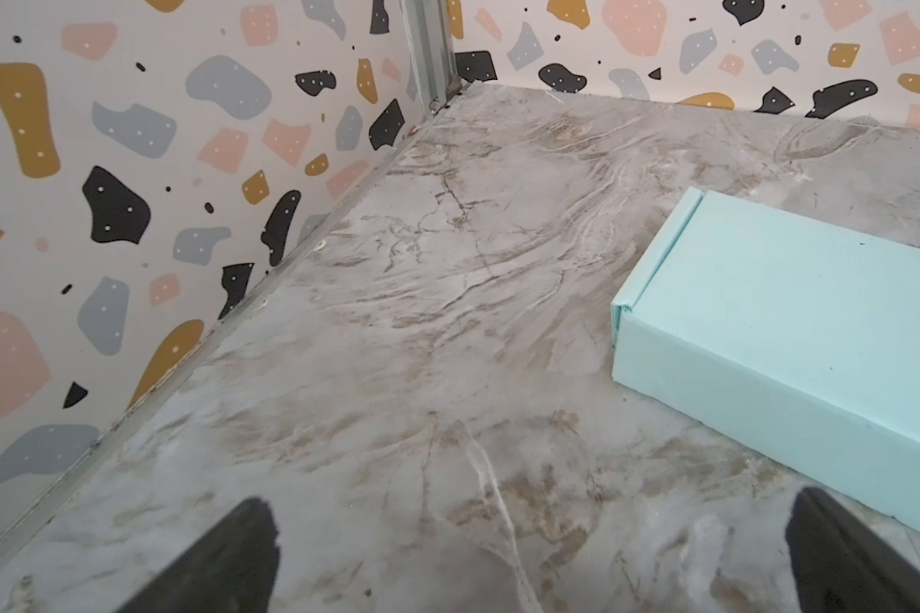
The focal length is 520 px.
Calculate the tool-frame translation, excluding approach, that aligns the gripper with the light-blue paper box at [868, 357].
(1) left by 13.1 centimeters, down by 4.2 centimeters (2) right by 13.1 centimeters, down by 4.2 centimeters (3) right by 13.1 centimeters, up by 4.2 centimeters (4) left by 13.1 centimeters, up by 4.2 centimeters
(2) right by 13.1 centimeters, down by 4.2 centimeters

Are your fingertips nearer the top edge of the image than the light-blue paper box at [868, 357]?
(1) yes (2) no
(2) no

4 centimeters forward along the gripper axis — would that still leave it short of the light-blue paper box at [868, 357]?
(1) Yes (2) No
(1) Yes

